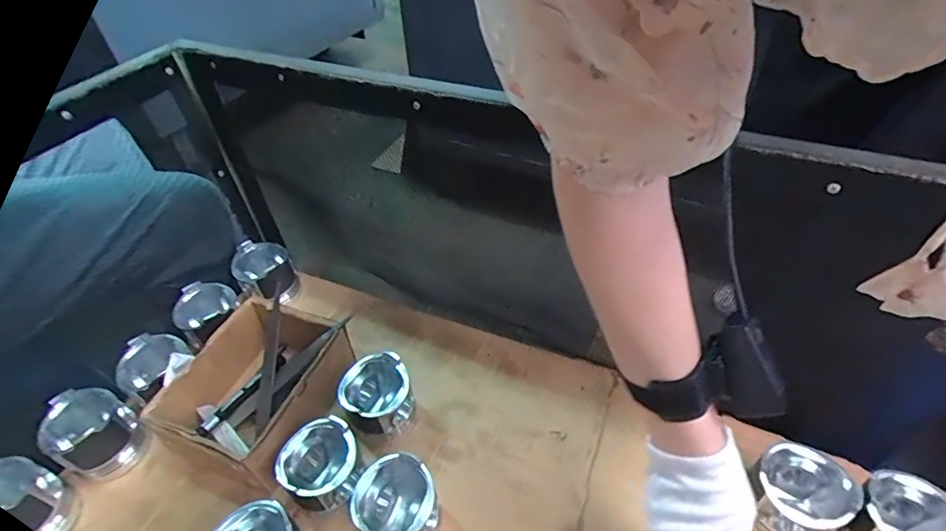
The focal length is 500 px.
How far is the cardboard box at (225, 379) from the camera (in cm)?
62.3
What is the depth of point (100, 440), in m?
0.546
